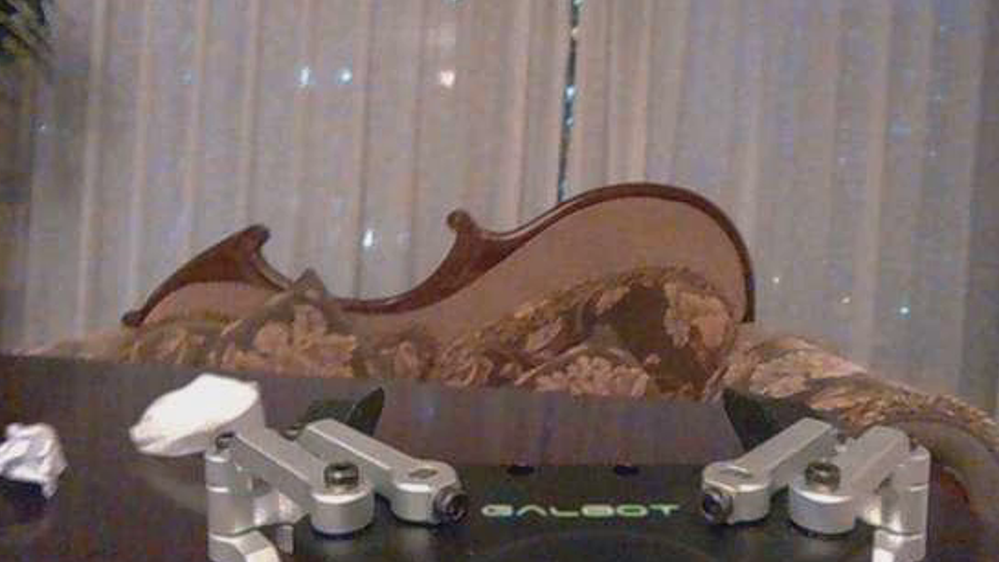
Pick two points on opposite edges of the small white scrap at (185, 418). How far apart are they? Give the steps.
Actual size ~ 8.7 cm
Endpoints: (132, 441), (258, 389)
Size in the image = sqrt((258 - 132)**2 + (441 - 389)**2) = 136 px
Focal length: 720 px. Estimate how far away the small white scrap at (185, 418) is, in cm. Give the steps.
Depth = focal length * actual size / size in the image = 720 * 8.7 / 136 = 46.1 cm
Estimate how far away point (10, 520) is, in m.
0.38
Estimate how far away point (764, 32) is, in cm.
263.4
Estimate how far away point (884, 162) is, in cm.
263.9
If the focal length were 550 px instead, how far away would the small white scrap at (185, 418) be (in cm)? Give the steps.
Depth = focal length * actual size / size in the image = 550 * 8.7 / 136 = 35.2 cm
